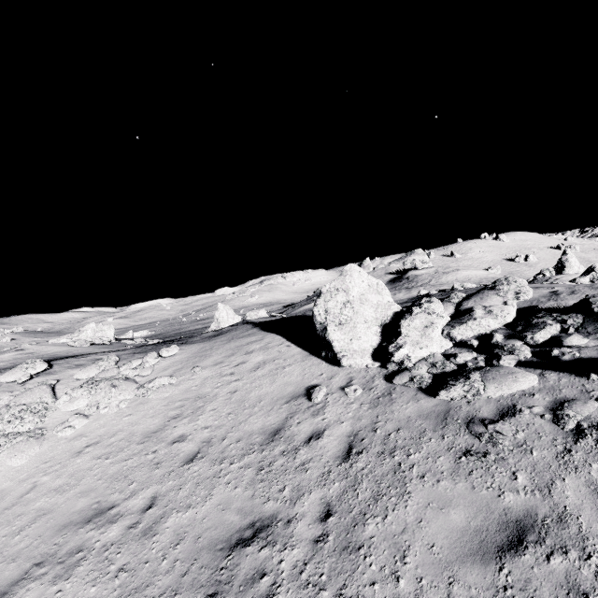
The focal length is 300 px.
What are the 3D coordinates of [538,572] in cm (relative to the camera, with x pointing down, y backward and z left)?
(338, -370, -296)

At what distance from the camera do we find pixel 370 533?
189 inches

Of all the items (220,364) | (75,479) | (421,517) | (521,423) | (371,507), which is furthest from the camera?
(220,364)

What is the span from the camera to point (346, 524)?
5.08 m

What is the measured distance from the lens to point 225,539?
5.46 m

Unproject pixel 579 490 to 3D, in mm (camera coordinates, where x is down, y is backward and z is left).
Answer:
(2778, -4348, -4083)

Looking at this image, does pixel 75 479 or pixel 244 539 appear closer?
pixel 244 539

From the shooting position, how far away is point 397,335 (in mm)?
9578

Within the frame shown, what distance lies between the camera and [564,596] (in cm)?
343

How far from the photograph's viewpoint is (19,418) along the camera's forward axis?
1077 centimetres

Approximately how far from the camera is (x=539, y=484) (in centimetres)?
459

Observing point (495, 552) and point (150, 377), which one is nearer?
point (495, 552)

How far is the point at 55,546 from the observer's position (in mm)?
6246

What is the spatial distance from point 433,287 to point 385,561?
68.2m

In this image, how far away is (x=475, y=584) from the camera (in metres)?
3.79

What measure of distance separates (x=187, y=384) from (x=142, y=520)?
569 cm

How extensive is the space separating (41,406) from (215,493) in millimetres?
9390

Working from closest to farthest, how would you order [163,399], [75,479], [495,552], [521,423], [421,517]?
[495,552] → [421,517] → [521,423] → [75,479] → [163,399]

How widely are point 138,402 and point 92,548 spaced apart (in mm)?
5710

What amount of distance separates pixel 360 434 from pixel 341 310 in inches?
195

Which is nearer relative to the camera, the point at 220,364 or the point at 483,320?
the point at 483,320

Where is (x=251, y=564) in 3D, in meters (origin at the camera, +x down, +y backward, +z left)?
(4.37, -4.91, 0.77)

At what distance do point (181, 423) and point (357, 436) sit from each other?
5658 mm
